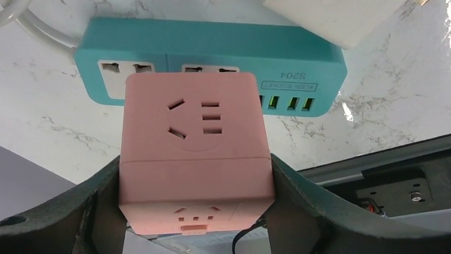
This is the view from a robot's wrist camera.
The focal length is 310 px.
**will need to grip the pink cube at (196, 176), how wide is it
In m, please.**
About 0.06m.

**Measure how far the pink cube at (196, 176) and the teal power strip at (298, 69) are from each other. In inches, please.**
Around 4in.

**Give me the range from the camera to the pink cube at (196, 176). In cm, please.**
Approximately 11cm.

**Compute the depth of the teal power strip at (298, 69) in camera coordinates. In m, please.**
Roughly 0.17m.

